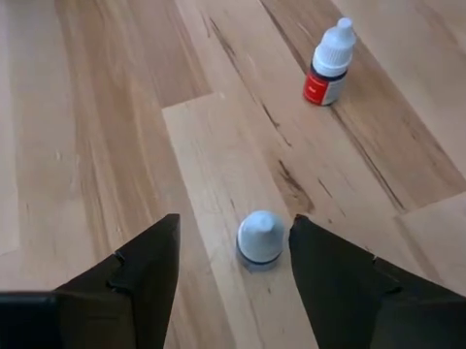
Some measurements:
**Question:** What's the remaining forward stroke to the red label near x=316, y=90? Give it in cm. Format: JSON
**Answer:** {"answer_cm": 7.5}

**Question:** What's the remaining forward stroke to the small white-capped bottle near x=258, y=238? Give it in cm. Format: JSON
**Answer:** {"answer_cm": 0.6}

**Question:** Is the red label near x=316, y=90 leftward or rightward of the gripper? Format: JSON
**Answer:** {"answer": "right"}

